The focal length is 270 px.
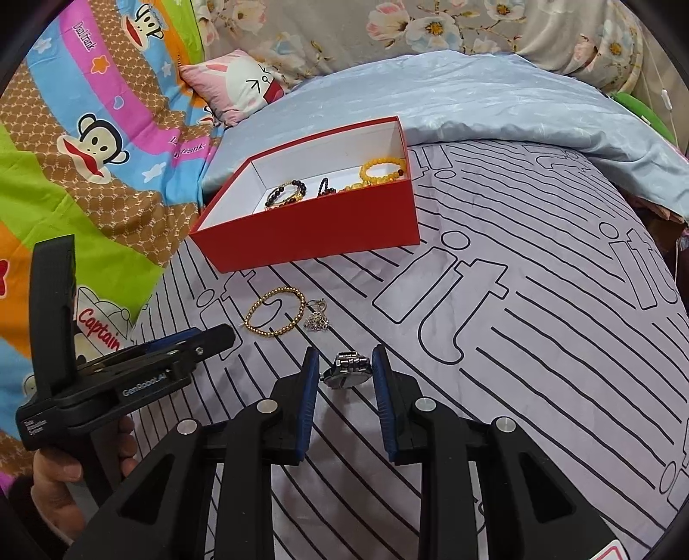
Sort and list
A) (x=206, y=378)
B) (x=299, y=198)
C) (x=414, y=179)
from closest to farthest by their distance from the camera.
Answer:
(x=206, y=378) < (x=414, y=179) < (x=299, y=198)

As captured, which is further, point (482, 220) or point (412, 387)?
point (482, 220)

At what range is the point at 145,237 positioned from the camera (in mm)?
406

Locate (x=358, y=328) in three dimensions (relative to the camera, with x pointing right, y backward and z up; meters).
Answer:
(0.009, -0.196, -0.028)

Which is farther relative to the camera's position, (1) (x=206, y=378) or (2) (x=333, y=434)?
(1) (x=206, y=378)

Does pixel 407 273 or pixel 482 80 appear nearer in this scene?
pixel 407 273

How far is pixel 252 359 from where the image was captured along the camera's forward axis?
20.8 cm

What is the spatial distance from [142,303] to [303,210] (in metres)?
0.33

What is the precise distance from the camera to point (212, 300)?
266 millimetres

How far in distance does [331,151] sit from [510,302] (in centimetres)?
29.6

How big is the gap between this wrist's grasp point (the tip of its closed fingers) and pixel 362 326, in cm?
6.8

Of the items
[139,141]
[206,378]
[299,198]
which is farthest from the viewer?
[139,141]

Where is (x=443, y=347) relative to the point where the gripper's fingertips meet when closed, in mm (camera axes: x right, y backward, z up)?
(64, -38, -2)

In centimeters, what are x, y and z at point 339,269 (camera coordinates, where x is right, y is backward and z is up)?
(-0.5, -23.6, 1.8)

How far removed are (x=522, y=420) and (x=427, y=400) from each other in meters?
0.10

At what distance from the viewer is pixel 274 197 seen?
1.157ft

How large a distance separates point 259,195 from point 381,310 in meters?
0.28

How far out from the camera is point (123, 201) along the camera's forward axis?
0.37 meters

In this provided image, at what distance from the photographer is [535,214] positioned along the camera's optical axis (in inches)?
8.08

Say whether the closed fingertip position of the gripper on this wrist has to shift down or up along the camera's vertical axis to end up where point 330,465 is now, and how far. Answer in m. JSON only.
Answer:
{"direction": "down", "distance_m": 0.073}

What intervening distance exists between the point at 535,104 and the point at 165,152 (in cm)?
80.5

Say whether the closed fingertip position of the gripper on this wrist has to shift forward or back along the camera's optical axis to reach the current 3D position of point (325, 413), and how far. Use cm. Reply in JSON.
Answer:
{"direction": "forward", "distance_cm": 3.5}

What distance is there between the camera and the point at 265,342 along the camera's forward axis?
0.701 ft

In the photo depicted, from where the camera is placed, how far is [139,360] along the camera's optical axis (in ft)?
0.34

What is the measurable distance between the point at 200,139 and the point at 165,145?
0.328 ft

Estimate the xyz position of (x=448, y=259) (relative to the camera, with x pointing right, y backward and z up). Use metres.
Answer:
(0.084, -0.206, 0.024)

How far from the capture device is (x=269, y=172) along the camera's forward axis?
1.208 feet
